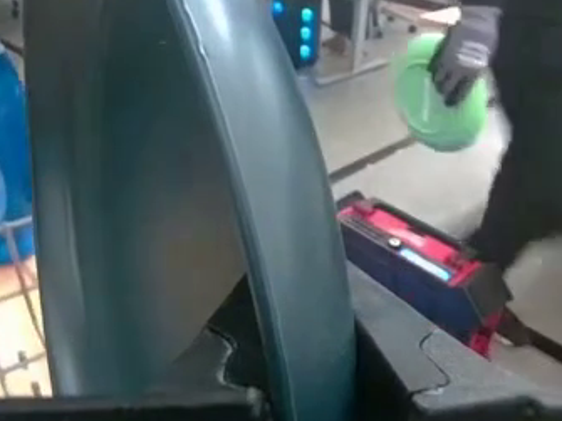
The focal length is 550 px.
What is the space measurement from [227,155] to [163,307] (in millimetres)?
114

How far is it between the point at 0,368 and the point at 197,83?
43.6cm

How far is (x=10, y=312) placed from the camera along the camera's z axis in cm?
48.8

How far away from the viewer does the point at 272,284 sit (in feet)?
0.218

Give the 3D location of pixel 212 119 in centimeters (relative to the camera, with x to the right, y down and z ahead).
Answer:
(-0.9, -1.1, 6.8)

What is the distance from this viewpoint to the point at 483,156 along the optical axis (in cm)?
257.7

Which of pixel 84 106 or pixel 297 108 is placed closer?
pixel 297 108

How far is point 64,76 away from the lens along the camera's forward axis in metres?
0.180

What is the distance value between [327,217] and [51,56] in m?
0.142

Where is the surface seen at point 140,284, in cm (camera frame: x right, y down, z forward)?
(-4.7, 2.4, 18.2)

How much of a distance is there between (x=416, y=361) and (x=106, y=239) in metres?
0.151

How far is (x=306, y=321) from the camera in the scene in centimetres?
6.8

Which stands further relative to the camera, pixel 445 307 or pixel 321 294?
pixel 445 307

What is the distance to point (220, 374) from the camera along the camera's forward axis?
64 mm

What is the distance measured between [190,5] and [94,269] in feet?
0.497

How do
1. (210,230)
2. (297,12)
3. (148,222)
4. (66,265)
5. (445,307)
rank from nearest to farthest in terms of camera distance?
(210,230), (148,222), (66,265), (445,307), (297,12)

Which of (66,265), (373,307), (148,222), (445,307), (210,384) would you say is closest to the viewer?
(210,384)

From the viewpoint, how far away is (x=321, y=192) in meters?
0.076

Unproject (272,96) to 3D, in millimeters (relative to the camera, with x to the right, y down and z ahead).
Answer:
(-1, -15, 73)

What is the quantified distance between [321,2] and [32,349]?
3309 mm

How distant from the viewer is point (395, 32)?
430.9cm

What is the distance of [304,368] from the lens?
67mm
